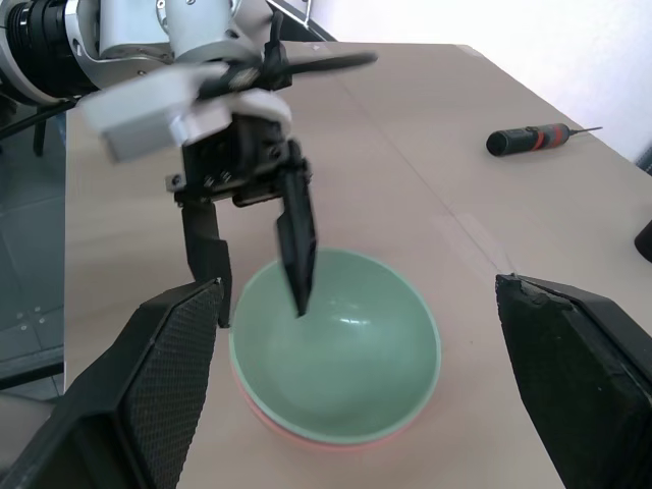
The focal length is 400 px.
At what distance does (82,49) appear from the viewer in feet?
0.79

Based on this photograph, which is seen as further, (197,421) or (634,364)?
(197,421)

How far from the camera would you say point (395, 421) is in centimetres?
23.0

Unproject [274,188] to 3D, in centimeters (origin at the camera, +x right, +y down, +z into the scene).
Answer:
(-2.6, -3.1, 22.5)

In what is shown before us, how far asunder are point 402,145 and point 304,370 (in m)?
0.36

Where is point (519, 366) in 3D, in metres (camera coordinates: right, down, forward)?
(0.044, 0.027, 0.088)

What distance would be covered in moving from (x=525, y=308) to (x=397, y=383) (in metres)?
0.20

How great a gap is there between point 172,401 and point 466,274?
1.225ft

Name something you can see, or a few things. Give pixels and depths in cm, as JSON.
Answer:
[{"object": "pink bowl", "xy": [348, 446], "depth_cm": 22.5}]

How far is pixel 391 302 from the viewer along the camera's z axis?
0.30 meters

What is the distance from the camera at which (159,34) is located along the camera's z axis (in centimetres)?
22.9

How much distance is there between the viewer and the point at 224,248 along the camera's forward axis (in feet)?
0.83

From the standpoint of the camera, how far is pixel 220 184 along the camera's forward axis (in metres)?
0.21

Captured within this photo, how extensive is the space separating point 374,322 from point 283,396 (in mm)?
90

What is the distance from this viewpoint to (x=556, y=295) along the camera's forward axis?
78mm

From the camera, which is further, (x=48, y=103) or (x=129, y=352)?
(x=48, y=103)

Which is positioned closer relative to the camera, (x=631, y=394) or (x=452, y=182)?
(x=631, y=394)

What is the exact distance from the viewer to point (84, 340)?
0.29m
